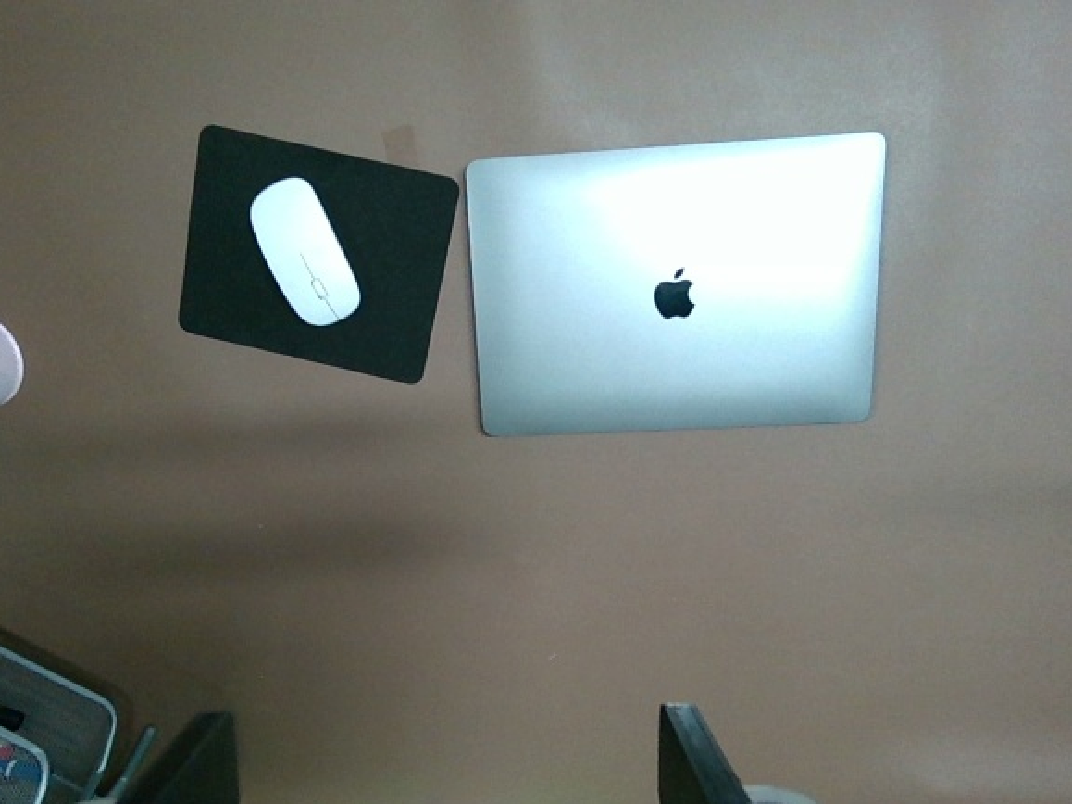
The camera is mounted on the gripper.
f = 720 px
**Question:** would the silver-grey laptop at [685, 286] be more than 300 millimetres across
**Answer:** No

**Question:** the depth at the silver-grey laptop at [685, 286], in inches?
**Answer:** 21.3 inches

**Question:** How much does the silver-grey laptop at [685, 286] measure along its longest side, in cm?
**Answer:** 30.1 centimetres

